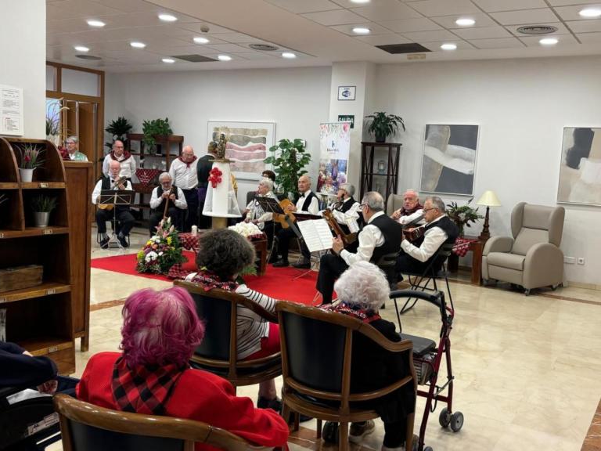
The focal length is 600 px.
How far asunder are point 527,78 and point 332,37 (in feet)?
9.54

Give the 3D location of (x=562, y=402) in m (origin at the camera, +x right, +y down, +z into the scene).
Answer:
(1.78, 1.20, 4.01)

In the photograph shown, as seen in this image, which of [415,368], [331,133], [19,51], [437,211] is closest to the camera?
[415,368]

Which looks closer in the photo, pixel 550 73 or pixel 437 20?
pixel 437 20

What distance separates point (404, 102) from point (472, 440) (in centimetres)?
683

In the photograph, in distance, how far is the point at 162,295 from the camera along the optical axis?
5.66 feet

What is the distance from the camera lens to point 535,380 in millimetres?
4409

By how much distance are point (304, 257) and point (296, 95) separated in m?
3.48

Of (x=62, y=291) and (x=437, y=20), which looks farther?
(x=437, y=20)

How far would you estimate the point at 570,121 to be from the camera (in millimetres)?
8150

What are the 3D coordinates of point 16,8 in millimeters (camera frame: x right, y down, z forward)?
(-1789, -1370, 3804)

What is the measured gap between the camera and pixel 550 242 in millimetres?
7842

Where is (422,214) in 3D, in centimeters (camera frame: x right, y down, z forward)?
(156, -15, 764)

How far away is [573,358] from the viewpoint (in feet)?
16.4

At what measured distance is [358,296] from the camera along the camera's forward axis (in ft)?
8.66

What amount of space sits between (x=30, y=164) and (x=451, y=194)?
6.64 meters

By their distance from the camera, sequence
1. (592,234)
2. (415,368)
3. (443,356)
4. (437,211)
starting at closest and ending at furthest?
(415,368), (443,356), (437,211), (592,234)

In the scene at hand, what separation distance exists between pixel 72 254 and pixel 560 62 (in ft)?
22.9

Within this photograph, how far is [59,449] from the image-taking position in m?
3.07

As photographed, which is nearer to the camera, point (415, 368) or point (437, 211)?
point (415, 368)

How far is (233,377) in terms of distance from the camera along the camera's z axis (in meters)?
2.94

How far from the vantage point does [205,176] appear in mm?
9942

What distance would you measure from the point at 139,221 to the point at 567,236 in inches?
306
